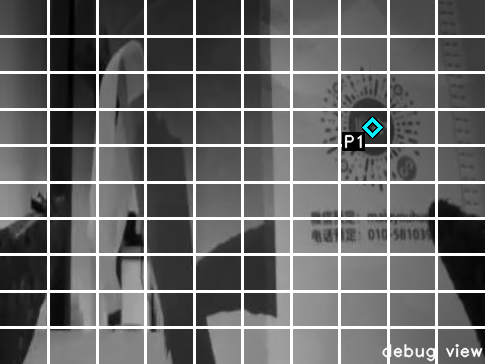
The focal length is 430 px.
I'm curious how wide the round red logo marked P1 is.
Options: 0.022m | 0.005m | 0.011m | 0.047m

0.022m

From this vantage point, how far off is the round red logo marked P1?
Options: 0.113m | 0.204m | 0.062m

0.204m

